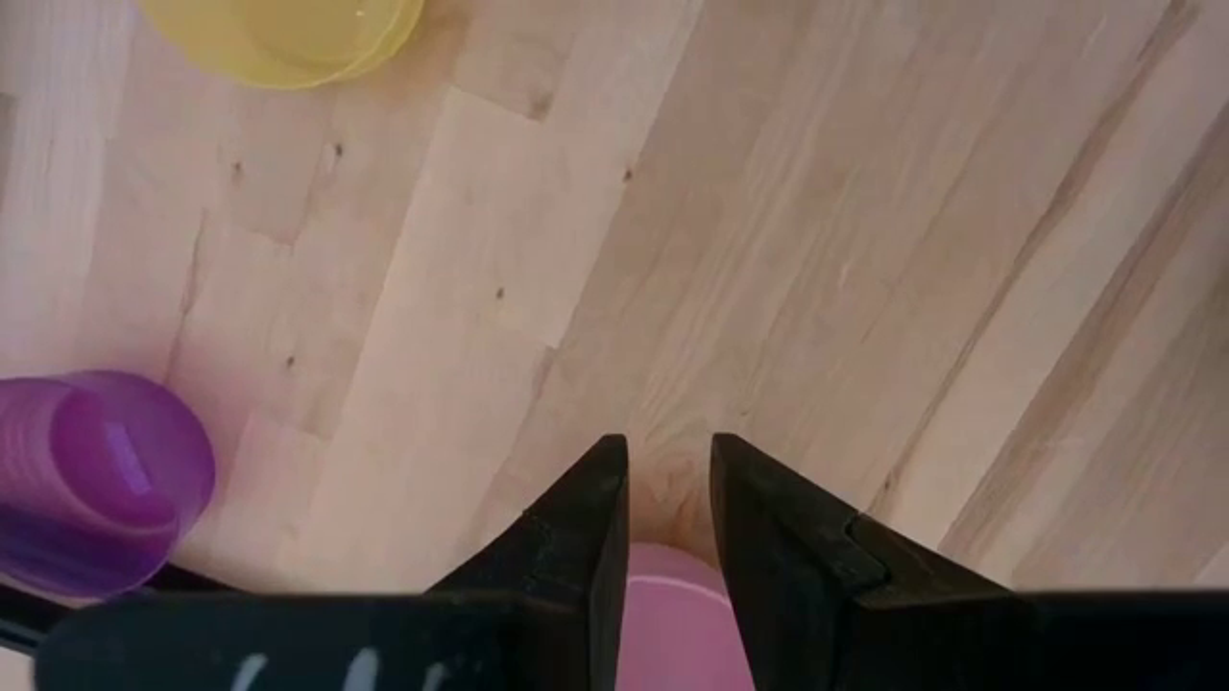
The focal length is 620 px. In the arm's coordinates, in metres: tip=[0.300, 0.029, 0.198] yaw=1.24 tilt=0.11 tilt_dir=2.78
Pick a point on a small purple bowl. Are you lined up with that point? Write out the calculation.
Small purple bowl: at (108, 471)
Going straight down, the gripper lands at: (640, 295)
Gap right in the picture ≈ -0.286 m
Gap up in the picture ≈ -0.092 m
Picture right, in the arm's axes = (cos(yaw), sin(yaw)) = (cos(1.24), sin(1.24)) = (0.325, 0.946)
Picture up, in the arm's axes = (-sin(yaw), cos(yaw)) = (-0.946, 0.325)
Move = gap right × picture right + gap up × picture up = -0.286 × (0.325, 0.946) + (-0.092) × (-0.946, 0.325) = (-0.006, -0.300) m
Goal = tip + move = (0.300, 0.029) + (-0.006, -0.300) = (0.294, -0.271) m
Length of the move = √((-0.006)² + (-0.300)²) = 0.300 m
Lined up (within 0.02 m)? 0.300 ≥ 0.02, so no
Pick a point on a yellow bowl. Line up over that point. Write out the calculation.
Yellow bowl: at (289, 45)
Going straight down, the gripper lands at: (640, 295)
Gap right in the picture ≈ -0.159 m
Gap up in the picture ≈ 0.117 m
Picture right, in the arm's axes = (cos(yaw), sin(yaw)) = (cos(1.24), sin(1.24)) = (0.325, 0.946)
Picture up, in the arm's axes = (-sin(yaw), cos(yaw)) = (-0.946, 0.325)
Move = gap right × picture right + gap up × picture up = -0.159 × (0.325, 0.946) + 0.117 × (-0.946, 0.325) = (-0.162, -0.112) m
Goal = tip + move = (0.300, 0.029) + (-0.162, -0.112) = (0.138, -0.083) m
Length of the move = √((-0.162)² + (-0.112)²) = 0.197 m
Lined up before the move (within 0.02 m)? 0.197 ≥ 0.02, so no
